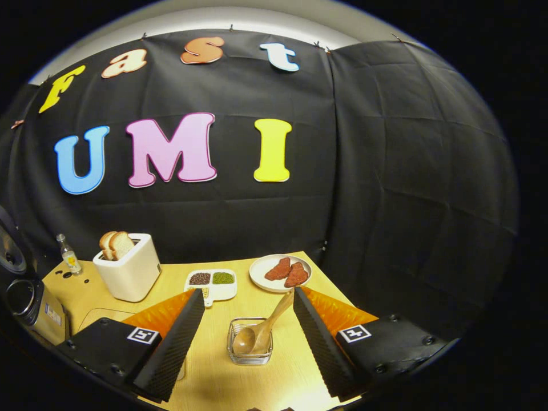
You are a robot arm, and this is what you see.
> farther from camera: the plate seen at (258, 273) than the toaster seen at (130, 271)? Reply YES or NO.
YES
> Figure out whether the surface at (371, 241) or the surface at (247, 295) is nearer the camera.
The surface at (247, 295)
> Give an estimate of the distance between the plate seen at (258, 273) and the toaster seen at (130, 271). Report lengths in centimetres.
Approx. 39.5 cm
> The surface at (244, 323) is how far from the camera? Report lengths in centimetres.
Approx. 28.4 cm
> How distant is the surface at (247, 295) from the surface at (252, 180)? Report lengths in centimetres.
Approx. 50.7 cm
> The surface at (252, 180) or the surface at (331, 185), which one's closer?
The surface at (252, 180)
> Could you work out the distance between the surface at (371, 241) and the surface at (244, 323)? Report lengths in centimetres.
Approx. 73.6 cm
